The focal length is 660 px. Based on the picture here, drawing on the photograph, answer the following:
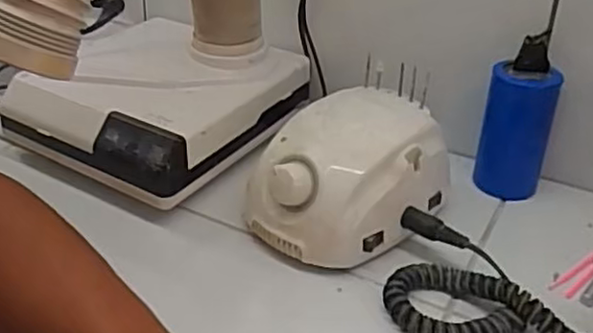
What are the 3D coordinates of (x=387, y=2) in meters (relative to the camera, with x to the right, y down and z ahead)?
(0.090, -0.164, 0.658)

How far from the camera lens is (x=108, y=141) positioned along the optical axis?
48.5 centimetres

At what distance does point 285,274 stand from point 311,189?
6.2 centimetres

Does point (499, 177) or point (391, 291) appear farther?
point (499, 177)

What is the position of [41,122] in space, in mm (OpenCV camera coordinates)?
(-204, -35, 512)

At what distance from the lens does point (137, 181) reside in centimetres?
48.4

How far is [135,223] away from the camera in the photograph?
19.82 inches

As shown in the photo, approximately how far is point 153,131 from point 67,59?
109 millimetres

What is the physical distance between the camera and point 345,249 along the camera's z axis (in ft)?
1.458

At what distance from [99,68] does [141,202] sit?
13.2 centimetres

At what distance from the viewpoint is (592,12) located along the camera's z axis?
1.951 feet

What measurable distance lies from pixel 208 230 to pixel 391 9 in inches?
12.22

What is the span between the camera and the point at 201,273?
469mm

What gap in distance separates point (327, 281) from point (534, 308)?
127mm

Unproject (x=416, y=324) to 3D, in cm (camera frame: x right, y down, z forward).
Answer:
(7.1, 9.4, 41.3)

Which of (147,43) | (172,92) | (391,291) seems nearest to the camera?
(391,291)

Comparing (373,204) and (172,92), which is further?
(172,92)

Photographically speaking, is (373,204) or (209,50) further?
(209,50)

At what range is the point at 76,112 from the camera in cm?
50.3

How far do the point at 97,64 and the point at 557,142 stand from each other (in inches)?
17.42

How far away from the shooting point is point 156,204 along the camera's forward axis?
48.3 centimetres

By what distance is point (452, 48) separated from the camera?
25.68 inches

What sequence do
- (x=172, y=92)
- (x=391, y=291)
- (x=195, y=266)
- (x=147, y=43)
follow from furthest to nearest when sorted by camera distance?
(x=147, y=43) > (x=172, y=92) > (x=195, y=266) > (x=391, y=291)
